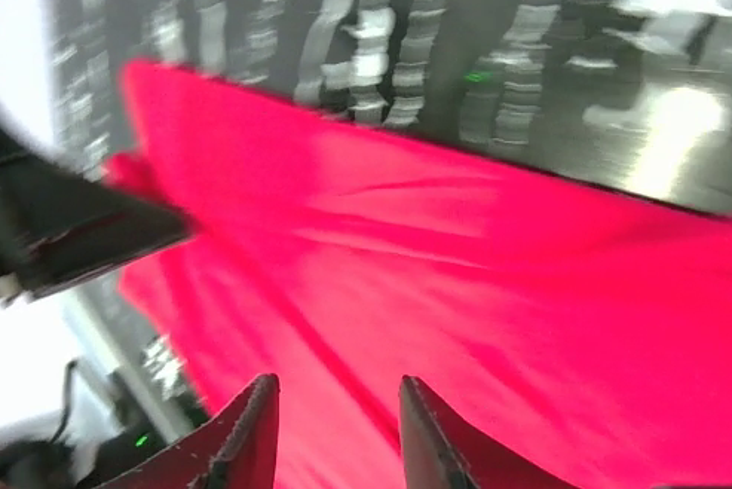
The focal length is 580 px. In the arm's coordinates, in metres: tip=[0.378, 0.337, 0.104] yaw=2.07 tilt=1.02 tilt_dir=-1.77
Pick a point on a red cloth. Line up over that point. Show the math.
Red cloth: pixel (621, 338)
Spot straight below the gripper: (539, 316)
Error right in the image ~ 0.029 m
Error up in the image ~ -0.001 m
Image right, in the arm's axes = (cos(yaw), sin(yaw)) = (cos(2.07), sin(2.07)) = (-0.479, 0.878)
Image up, in the arm's axes = (-sin(yaw), cos(yaw)) = (-0.878, -0.479)
Move = error right * image right + error up * image up = 0.029 * (-0.479, 0.878) + (-0.001) * (-0.878, -0.479) = (-0.013, 0.026) m
New position = tip + move = (0.378, 0.337) + (-0.013, 0.026) = (0.365, 0.363) m
Distance to move = sqrt((-0.013)**2 + 0.026**2) = 0.029 m
Lined up before moving (within 0.02 m)? 0.029 >= 0.02, so no
